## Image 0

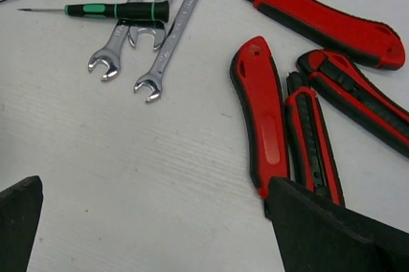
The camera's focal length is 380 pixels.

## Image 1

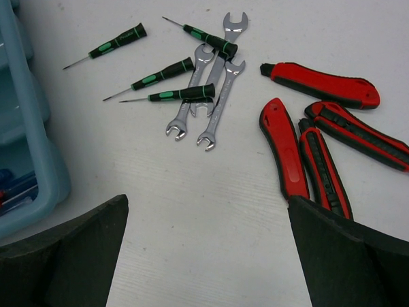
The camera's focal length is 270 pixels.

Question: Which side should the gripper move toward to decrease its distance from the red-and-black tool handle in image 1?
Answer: right

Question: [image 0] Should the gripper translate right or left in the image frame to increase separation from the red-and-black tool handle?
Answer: left

